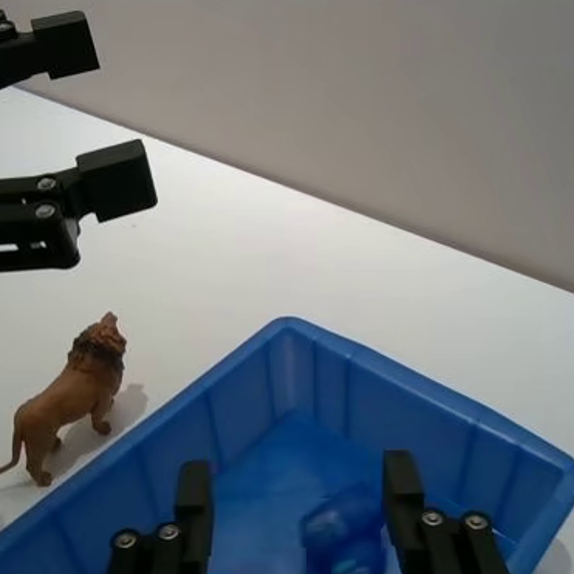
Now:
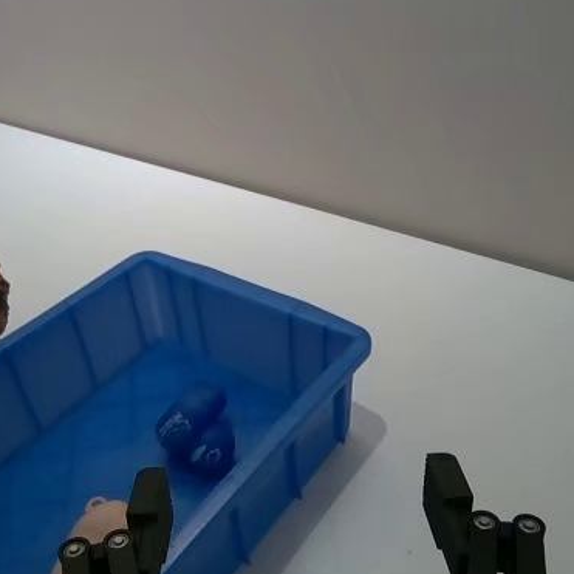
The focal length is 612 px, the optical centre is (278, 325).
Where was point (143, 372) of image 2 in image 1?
[273, 452]
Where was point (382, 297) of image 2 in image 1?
[546, 373]
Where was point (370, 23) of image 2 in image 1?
[559, 46]
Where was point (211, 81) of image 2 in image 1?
[344, 94]
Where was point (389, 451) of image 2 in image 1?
out of view
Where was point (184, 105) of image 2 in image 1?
[308, 119]
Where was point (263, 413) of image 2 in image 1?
hidden
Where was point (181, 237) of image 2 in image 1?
[303, 273]
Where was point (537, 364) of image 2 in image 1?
out of view
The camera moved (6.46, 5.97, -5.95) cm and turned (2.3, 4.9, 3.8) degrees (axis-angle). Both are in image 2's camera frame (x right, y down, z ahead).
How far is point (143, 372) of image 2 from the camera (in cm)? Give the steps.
Match in image 1: (273, 452)
Lens distortion: small
Without the rotation = (273, 452) rotated by (-2.3, -4.9, -3.8) degrees = (230, 480)
Shift in y = 480 − 372 = 108 px
Pixels from centre = 480 − 325 = 155 px
Depth = (focal length × move down − pixels from centre × move ahead) / shift = (612 × 5.97 − 155 × (-5.95)) / 108 = (3653.64 − (-922.25)) / 108 = 4575.89 / 108 = 42.4 cm
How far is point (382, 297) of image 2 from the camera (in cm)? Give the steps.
Match in image 1: (546, 373)
Lens distortion: small
Without the rotation = (546, 373) rotated by (-2.3, -4.9, -3.8) degrees = (490, 380)
Shift in x = 490 − 382 = 108 px
Pixels from centre = 490 − 278 = 212 px
Depth = (focal length × move right − pixels from centre × move ahead) / shift = (612 × 6.46 − 212 × (-5.95)) / 108 = (3953.52 − (-1261.4)) / 108 = 5214.92 / 108 = 48.3 cm
